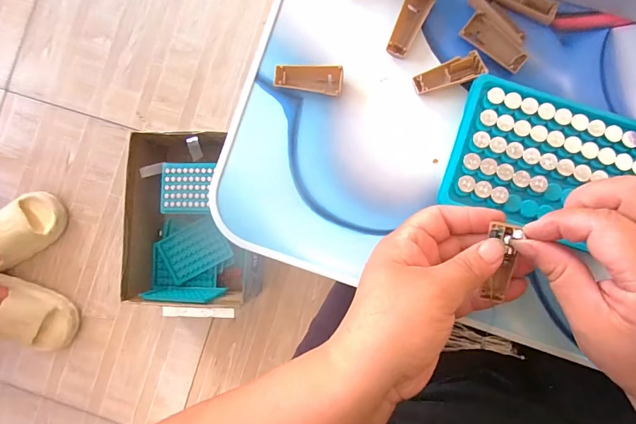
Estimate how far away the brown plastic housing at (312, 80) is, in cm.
28.0
